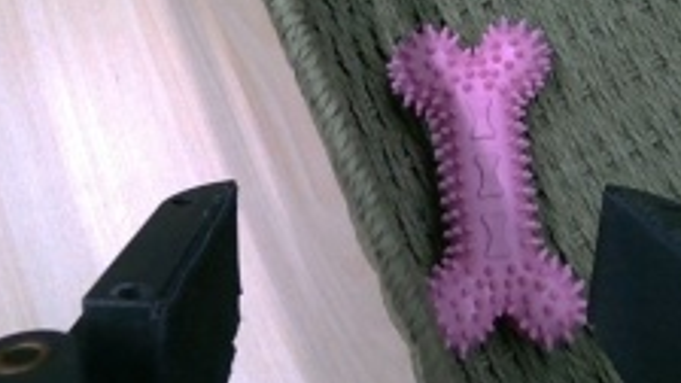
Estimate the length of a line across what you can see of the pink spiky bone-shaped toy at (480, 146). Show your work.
True span ≈ 9.5 cm
Edge pixels: (466, 47), (506, 318)
Span in pixels = sqrt((506 - 466)^2 + (318 - 47)^2) = 274 px
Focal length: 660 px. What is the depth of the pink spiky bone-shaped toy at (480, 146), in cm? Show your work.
Distance from the camera = focal length * true span / span in pixels = 660 * 9.5 / 274 = 22.9 cm
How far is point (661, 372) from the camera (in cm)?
8.3
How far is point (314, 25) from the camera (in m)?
0.273
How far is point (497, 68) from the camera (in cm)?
23.5
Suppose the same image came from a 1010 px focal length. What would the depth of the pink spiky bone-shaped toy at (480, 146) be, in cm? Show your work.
Distance from the camera = focal length * true span / span in pixels = 1010 * 9.5 / 274 = 35.0 cm
